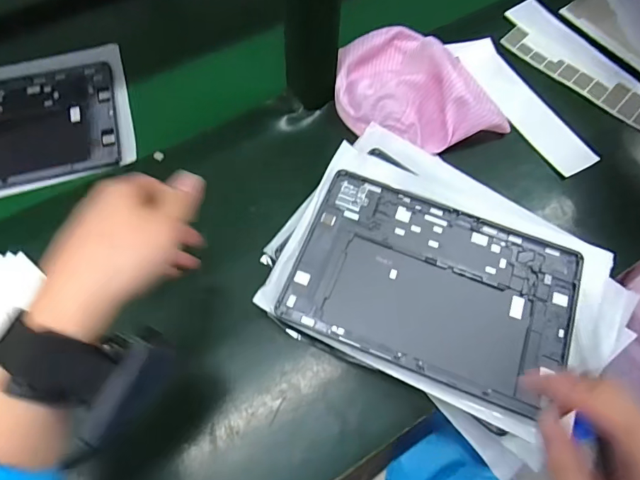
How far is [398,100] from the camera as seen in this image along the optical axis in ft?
1.633

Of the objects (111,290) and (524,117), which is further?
(524,117)

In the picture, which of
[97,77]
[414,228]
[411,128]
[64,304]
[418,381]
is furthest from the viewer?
[97,77]

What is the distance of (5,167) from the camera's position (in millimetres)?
493

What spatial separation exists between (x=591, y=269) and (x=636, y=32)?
0.447m

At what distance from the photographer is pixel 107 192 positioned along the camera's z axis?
0.933ft

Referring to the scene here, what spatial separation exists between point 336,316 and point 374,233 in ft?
0.302

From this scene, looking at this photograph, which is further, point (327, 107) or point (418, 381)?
point (327, 107)

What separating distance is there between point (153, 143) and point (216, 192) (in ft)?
0.478

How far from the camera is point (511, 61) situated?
0.600 metres

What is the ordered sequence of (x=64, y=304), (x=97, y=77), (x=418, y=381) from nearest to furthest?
(x=64, y=304) → (x=418, y=381) → (x=97, y=77)

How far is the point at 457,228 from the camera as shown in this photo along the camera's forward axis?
0.435 meters

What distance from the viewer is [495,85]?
23.44 inches

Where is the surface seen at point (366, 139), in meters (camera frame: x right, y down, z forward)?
(0.052, -0.114, 0.486)

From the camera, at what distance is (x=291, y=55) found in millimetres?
480

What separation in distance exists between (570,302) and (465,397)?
0.455 ft

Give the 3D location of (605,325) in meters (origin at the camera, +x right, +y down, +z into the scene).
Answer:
(0.275, 0.082, 0.414)

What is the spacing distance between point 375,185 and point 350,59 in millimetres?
173

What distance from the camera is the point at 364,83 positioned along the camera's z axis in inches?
20.69

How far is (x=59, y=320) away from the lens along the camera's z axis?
230 mm

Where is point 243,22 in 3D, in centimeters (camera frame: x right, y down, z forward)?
(-13.3, -37.8, 74.7)

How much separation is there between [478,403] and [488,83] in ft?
1.446
